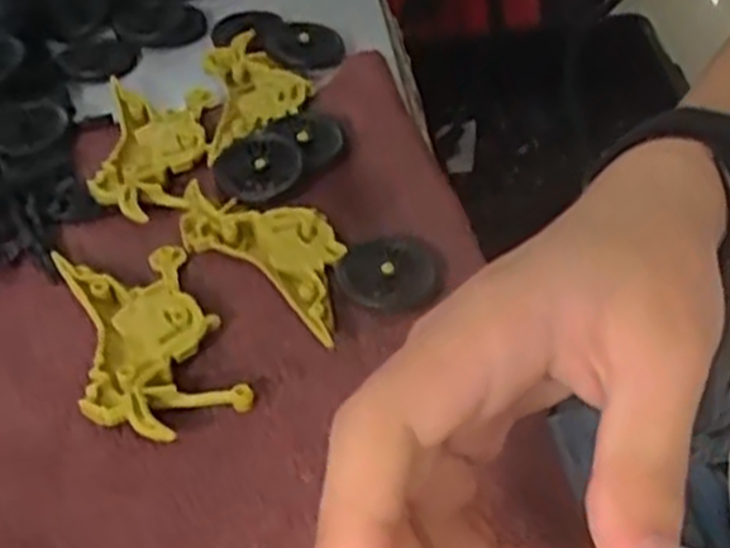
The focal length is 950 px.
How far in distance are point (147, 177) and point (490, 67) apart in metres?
0.993

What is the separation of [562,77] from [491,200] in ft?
0.836

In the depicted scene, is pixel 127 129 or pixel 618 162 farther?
pixel 127 129

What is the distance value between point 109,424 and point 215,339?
1.98 inches

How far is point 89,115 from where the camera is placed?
1.518 ft

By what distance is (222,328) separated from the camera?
35.3cm

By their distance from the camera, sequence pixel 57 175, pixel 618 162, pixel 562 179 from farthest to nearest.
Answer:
pixel 562 179 > pixel 57 175 > pixel 618 162

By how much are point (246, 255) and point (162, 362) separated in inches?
2.33

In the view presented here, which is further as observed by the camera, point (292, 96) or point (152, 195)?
point (292, 96)

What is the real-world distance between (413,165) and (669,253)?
0.621 ft

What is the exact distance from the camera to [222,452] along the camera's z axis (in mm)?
314

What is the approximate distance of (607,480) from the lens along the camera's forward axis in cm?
19.9

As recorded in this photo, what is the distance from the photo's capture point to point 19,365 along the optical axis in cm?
35.2

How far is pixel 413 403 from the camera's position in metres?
0.188

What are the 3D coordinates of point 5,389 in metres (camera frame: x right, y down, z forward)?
(-0.126, 0.041, 0.344)

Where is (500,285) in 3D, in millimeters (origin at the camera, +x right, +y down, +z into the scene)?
(30, 3, 211)

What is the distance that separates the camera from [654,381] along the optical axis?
0.203m

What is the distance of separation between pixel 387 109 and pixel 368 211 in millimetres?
63

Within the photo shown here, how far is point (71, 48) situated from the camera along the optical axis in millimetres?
510

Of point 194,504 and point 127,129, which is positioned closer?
point 194,504

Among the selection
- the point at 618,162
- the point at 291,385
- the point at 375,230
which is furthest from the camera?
the point at 375,230

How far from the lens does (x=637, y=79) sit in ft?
4.028

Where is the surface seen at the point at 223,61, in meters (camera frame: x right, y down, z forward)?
(-0.068, -0.102, 0.461)
